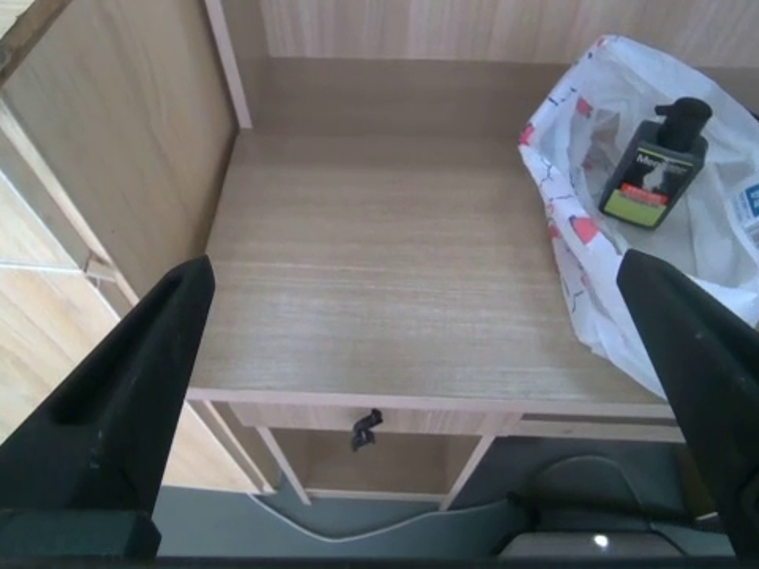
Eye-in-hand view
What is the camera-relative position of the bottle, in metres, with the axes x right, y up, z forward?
0.260, 0.119, 0.454

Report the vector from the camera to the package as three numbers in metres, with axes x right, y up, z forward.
0.267, 0.220, 0.525

